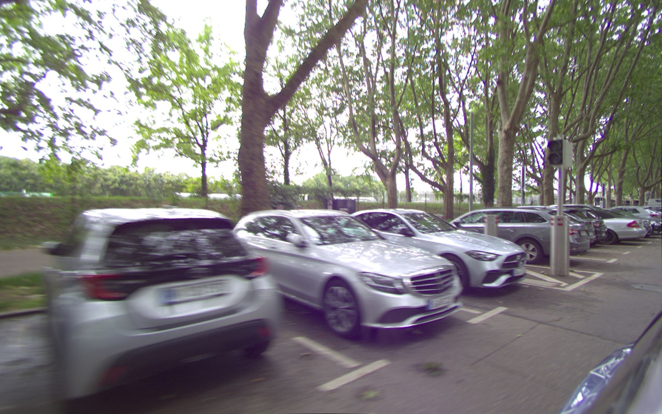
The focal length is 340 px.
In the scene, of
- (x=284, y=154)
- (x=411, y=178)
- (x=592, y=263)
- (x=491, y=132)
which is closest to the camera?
(x=592, y=263)

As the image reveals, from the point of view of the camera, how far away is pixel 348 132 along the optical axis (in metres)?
30.7

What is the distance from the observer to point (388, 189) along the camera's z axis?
22.8 metres

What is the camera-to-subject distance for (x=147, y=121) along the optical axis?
28.6 meters

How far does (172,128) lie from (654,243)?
27217mm

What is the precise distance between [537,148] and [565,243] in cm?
4750

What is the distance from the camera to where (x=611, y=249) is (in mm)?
11630

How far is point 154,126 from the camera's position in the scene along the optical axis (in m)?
24.8

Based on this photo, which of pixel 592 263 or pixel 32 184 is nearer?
pixel 592 263

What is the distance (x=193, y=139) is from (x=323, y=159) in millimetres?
12906

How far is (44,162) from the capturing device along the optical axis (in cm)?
2244

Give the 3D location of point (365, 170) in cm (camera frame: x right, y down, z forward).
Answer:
(536, -435, 4749)

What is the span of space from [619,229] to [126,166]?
28.6m

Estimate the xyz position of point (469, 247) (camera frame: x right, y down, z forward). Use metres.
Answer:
(2.43, 0.72, 5.80)

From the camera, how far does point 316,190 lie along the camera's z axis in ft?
64.9

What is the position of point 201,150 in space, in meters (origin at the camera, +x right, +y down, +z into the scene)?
(-9.80, -3.96, 26.73)

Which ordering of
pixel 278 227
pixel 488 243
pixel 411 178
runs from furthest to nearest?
pixel 411 178 > pixel 488 243 > pixel 278 227

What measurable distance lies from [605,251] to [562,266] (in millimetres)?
5249

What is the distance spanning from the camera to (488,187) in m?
31.3

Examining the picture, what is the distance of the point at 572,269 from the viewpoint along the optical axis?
762 cm

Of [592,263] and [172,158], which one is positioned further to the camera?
[172,158]

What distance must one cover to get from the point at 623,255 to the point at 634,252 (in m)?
0.88
